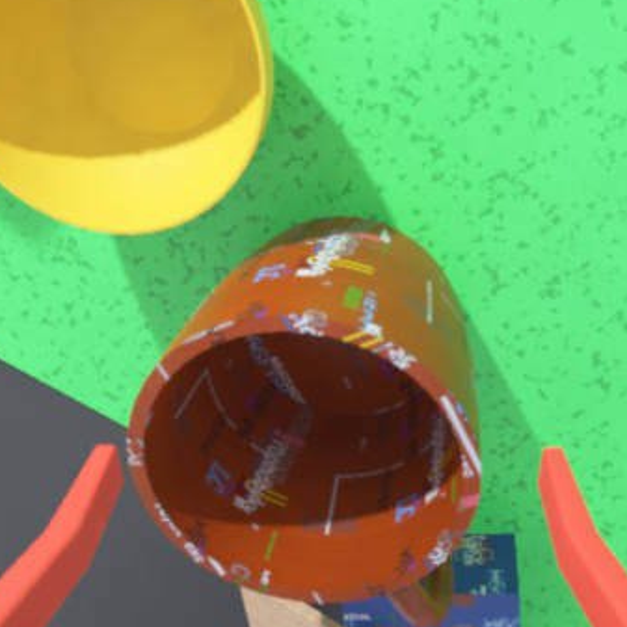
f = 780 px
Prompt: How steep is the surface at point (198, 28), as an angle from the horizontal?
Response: 0°

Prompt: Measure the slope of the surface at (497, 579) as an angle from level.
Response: 90°

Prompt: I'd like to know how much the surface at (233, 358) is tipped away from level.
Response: 82°

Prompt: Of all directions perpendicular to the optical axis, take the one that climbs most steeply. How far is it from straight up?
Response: 61°

